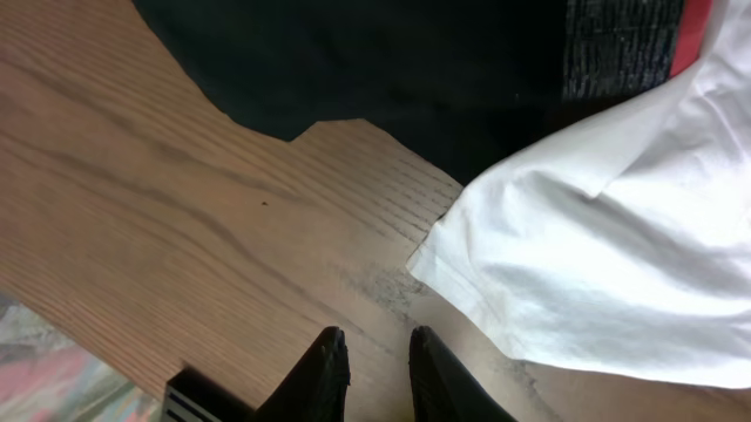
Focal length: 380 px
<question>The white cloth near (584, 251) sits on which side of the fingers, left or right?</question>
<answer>right</answer>
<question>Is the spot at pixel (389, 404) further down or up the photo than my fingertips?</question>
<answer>down</answer>
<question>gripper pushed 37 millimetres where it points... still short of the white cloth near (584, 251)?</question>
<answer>yes</answer>
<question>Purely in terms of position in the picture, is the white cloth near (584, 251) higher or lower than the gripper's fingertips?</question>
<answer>higher</answer>
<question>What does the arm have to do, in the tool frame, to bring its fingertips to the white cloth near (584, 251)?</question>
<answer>103 millimetres to the right / 28 millimetres down / 89 millimetres forward</answer>
